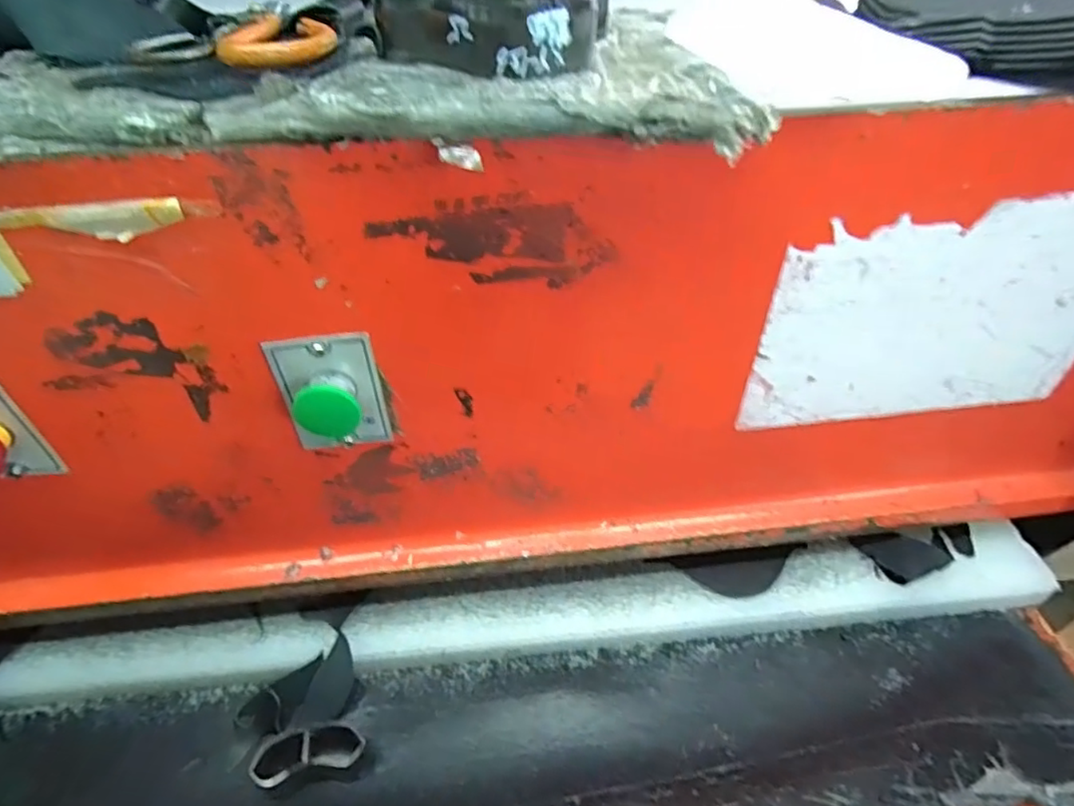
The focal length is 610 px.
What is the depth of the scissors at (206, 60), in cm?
31.2
